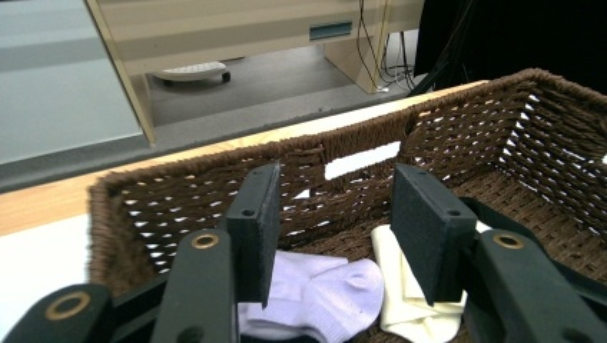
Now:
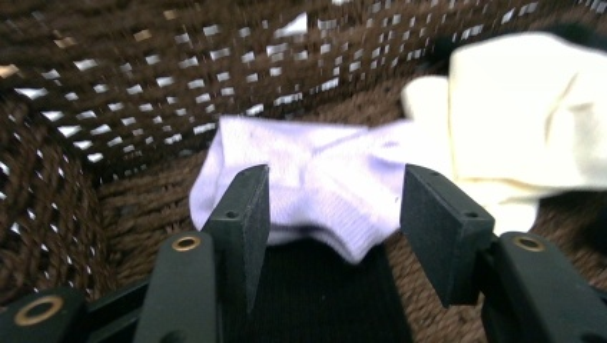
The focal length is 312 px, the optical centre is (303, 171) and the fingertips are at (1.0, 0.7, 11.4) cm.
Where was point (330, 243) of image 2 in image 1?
[317, 338]
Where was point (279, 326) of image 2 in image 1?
out of view
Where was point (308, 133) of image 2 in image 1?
[307, 263]
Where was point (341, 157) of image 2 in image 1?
[327, 282]
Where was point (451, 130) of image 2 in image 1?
[402, 263]
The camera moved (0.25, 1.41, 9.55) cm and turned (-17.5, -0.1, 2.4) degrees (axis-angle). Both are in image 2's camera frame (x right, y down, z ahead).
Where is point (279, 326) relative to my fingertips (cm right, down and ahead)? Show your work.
In image 1: out of view, so can't triangulate
Depth: about 12.4 cm
Right of the camera = (x - centre x) * depth / focal length = (279 - 303) * 12.4 / 312 = -1.0 cm
Down from the camera = (y - centre y) * depth / focal length = (326 - 171) * 12.4 / 312 = 6.2 cm
Offset = (right, down, depth) - fingertips = (-1.0, 6.2, 12.4) - (1.0, 0.7, 11.4) = (-2.0, 5.5, 1.0) cm
Would the fingertips close on that exact spot? no
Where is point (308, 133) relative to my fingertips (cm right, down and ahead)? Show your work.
In image 1: (307, 263)
Lens distortion: small
Without the rotation = (307, 263) rotated by (17.5, 0.1, -2.4) degrees = (309, 165)
Parallax in y = 165 - 133 = 32 px
Pixels from centre = 165 - 171 = -6 px
Depth = (focal length * move down - pixels from centre * move ahead) / parallax = (312 * 1.41 - (-6) * 9.55) / 32 = (439.92 - (-57.3)) / 32 = 497.22 / 32 = 15.5 cm
Right of the camera = (x - centre x) * depth / focal length = (308 - 303) * 15.5 / 312 = 0.2 cm
Down from the camera = (y - centre y) * depth / focal length = (133 - 171) * 15.5 / 312 = -1.9 cm
Offset = (right, down, depth) - fingertips = (0.2, -1.9, 15.5) - (1.0, 0.7, 11.4) = (-0.8, -2.6, 4.1) cm
Would the fingertips close on that exact spot? no
